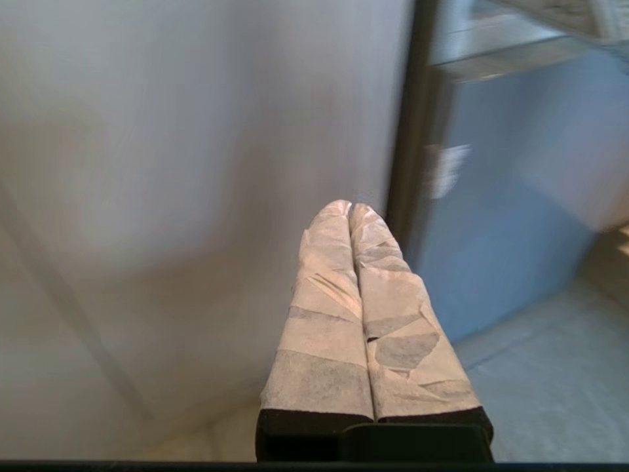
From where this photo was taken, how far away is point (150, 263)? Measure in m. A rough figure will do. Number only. 0.62
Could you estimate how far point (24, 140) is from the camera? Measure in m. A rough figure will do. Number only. 0.44
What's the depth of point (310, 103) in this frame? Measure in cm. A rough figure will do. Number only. 57
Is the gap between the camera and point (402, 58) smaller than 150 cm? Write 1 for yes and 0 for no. 1
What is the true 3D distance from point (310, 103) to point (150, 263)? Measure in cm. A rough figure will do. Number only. 32
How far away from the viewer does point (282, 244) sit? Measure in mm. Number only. 722
